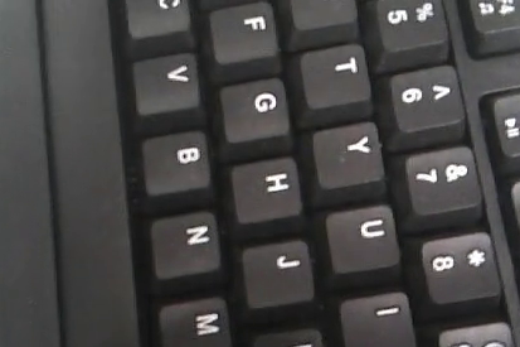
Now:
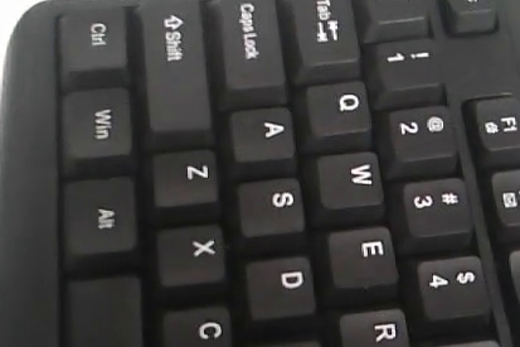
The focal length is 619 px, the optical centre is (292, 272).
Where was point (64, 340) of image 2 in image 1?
[38, 24]
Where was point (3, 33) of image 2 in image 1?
out of view
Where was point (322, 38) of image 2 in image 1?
out of view
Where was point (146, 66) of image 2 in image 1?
out of view
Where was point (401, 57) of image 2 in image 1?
out of view
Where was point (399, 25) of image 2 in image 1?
out of view
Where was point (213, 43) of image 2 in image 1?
out of view
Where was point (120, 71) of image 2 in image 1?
out of view
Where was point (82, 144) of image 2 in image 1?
out of view
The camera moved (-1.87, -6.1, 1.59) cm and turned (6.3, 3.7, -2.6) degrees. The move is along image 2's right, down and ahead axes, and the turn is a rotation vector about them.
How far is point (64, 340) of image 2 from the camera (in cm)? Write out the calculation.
Match in image 1: (38, 24)
Lens distortion: small
Without the rotation = (38, 24) rotated by (-6.3, -3.7, 2.6) degrees = (11, 82)
Disparity in y = 82 − 340 = -258 px
Pixels from centre = 82 − 272 = -190 px
Depth = (focal length × move down − pixels from centre × move ahead) ÷ disparity = (619 × (-6.1) − (-190) × 1.59) ÷ (-258) = (-3775.9 − (-302.1)) ÷ (-258) = -3473.8 ÷ (-258) = 13.5 cm
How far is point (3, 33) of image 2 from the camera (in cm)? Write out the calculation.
Match in image 1: out of view, so can't triangulate
Depth by eye ≈ 17.3 cm
